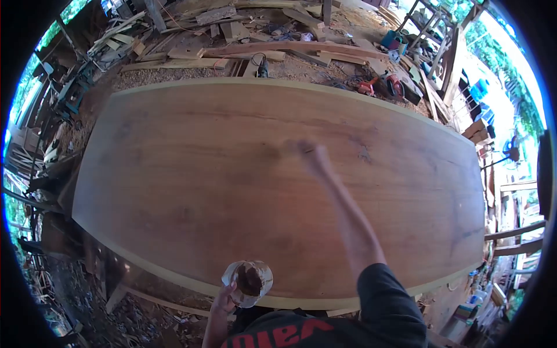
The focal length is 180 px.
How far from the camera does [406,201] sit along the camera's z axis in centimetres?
56.1

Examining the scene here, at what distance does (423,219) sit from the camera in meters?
0.537

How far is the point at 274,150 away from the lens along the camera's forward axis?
58.8 centimetres

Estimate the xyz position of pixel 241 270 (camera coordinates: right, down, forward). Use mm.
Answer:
(-111, 289, 475)

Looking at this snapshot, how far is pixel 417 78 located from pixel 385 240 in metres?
2.487

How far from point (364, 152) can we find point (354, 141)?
5.4cm

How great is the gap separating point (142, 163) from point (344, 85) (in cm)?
178.9

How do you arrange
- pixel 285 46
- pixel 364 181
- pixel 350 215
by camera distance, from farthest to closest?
pixel 285 46, pixel 364 181, pixel 350 215

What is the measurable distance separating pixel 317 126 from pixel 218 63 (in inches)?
64.55

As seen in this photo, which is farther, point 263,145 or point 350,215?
point 263,145

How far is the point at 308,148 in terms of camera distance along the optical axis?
0.451 m

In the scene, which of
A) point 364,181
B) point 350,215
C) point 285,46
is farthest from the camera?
point 285,46

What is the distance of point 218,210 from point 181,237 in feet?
0.540

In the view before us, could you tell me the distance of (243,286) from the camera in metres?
0.450

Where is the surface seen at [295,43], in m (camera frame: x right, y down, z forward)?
(0.188, -1.451, 1.576)

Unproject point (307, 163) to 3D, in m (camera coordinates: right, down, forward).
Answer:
(0.073, -0.029, 0.450)

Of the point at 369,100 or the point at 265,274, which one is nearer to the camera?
the point at 265,274

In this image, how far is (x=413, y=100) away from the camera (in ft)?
4.555

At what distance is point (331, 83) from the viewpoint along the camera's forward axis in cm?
154.8

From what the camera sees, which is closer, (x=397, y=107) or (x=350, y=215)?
(x=350, y=215)

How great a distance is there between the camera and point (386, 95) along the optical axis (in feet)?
5.079

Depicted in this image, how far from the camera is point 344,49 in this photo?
151.8 centimetres

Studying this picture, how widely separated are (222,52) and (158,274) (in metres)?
2.091
